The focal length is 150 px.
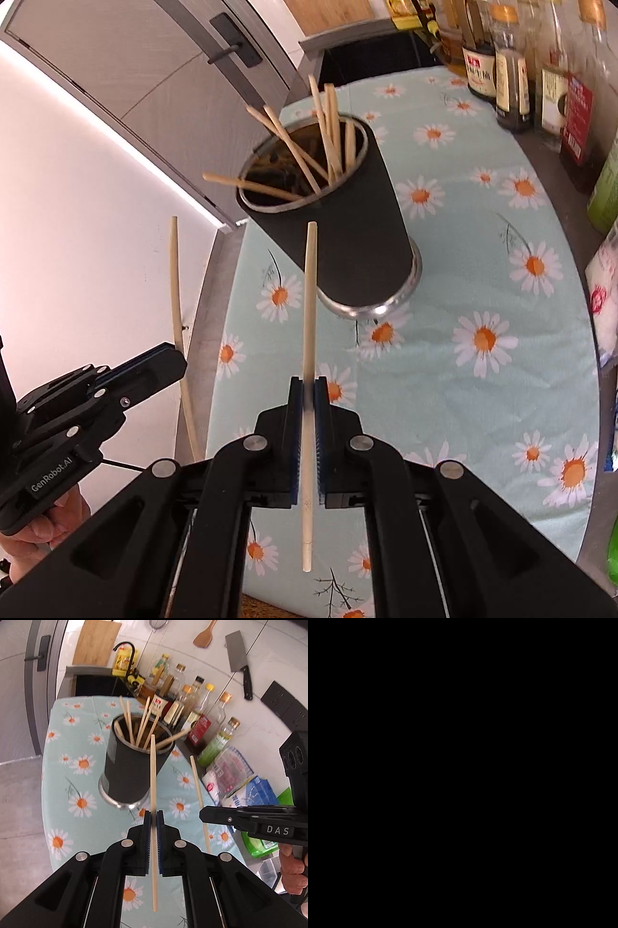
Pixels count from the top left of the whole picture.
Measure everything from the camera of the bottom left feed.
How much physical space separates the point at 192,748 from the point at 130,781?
0.352 metres

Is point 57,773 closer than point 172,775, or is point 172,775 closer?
point 57,773

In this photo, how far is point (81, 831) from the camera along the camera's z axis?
239 mm

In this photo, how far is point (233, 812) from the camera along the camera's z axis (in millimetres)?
132

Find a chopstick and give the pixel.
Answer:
[153, 766]

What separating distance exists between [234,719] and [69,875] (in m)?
0.479

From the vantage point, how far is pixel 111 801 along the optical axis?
297mm

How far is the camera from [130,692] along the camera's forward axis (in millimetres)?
707

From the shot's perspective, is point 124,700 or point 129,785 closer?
point 129,785

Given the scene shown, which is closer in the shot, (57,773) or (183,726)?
(57,773)

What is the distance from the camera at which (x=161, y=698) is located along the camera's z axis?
1.741 ft

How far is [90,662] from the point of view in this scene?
71.3cm

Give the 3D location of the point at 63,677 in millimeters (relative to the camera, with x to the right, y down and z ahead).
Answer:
(-645, -696, 719)

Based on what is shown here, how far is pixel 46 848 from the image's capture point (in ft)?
2.577

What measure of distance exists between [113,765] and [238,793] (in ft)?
1.120

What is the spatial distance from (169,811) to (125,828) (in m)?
0.115

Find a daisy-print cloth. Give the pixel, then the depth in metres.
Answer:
(78, 814), 0.257 metres

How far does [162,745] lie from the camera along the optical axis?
0.236m

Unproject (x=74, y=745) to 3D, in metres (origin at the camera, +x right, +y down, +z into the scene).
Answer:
(-0.219, -0.078, 0.355)
